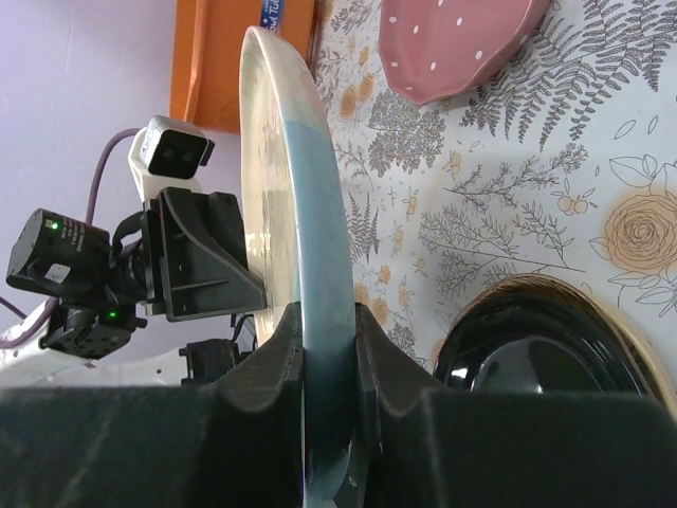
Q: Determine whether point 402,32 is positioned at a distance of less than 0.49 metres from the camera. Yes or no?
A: Yes.
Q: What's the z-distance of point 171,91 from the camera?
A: 0.713 metres.
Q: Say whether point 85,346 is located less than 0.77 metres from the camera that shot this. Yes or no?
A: Yes.
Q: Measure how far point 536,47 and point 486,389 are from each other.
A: 0.229 metres.
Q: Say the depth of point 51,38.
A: 0.673 metres.
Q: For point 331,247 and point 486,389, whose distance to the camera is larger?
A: Point 486,389.
